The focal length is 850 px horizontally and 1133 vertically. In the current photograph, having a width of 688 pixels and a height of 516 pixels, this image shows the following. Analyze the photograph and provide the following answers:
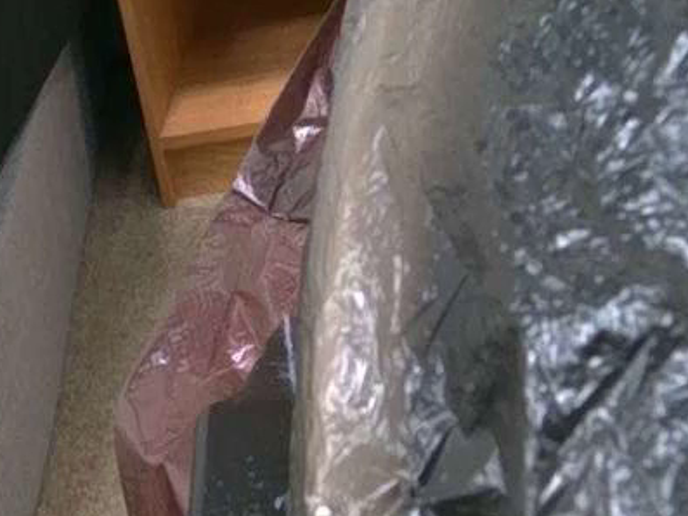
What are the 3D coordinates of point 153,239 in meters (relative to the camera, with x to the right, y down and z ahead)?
(-0.206, -0.014, 0.889)

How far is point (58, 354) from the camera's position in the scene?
0.757 meters

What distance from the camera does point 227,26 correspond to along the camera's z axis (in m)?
1.043

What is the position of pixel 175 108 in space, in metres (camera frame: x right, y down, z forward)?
(-0.191, -0.126, 0.941)

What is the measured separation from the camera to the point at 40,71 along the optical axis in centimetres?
73.8

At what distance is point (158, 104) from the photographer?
891 millimetres

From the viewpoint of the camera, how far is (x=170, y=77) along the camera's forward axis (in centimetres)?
94.3

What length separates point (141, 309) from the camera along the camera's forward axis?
82.8 centimetres

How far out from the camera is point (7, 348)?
62.9 centimetres

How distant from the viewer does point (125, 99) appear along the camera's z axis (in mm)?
1031

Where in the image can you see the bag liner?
(546,288)
